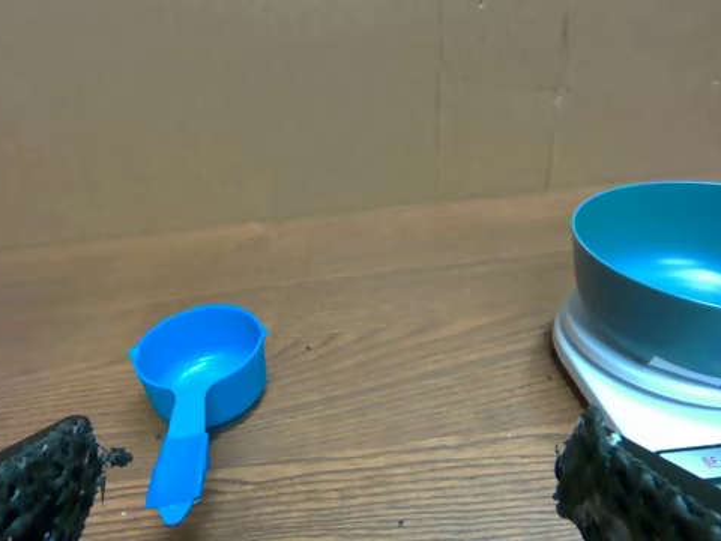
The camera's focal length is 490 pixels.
Operator: Say which is nearer to the lens: pixel [586, 72] or pixel [512, 319].
Robot: pixel [512, 319]
Operator: Is pixel [111, 364] further away from the camera than pixel [425, 459]?
Robot: yes
Operator: Has pixel [152, 456] got more than 20 cm of space between it and the camera?
Robot: yes
Operator: How far back from the lens is pixel [340, 212]? In cm, please.
Robot: 61
